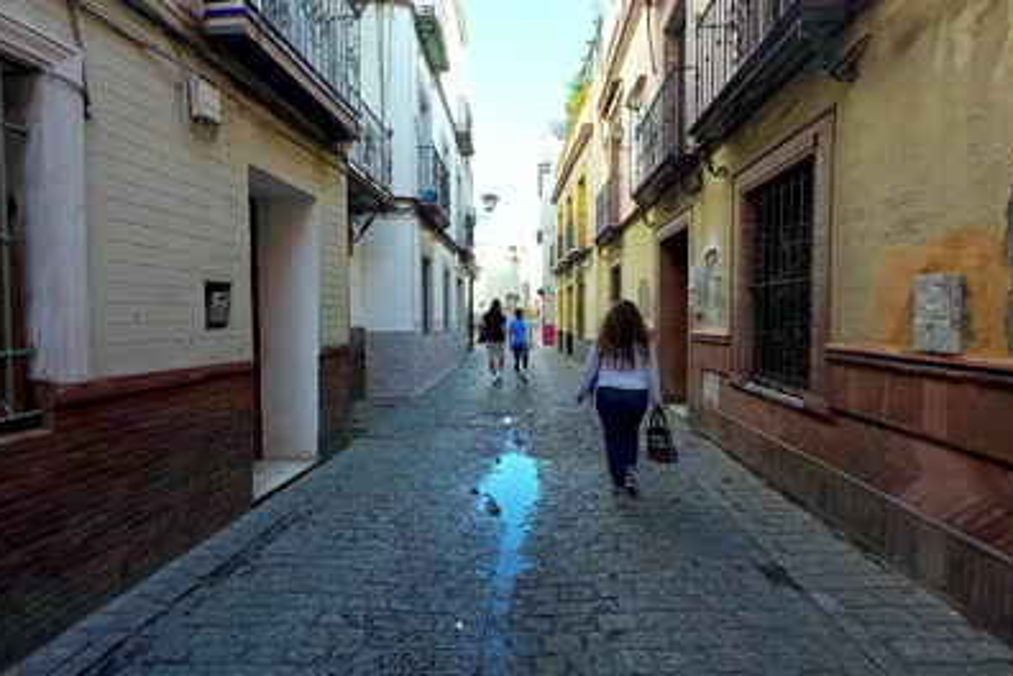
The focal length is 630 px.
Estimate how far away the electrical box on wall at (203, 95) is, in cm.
409.4
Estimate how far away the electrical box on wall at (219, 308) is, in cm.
444.5
